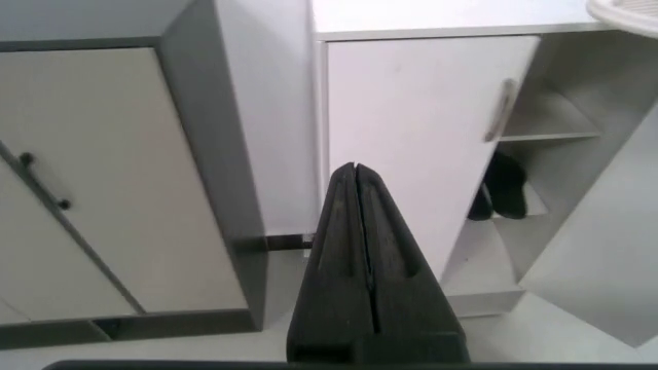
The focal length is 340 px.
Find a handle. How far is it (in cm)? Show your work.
Location: (504, 109)
Endpoints: (492, 139), (513, 80)
Size in the image = sqrt((513 - 492)^2 + (139 - 80)^2) = 63 px
Physical size ≈ 9.2 cm
Depth = focal length * physical size / size in the image = 340 * 9.2 / 63 = 49.7 cm
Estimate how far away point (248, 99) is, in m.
0.786
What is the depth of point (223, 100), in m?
0.671
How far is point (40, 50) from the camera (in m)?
0.395
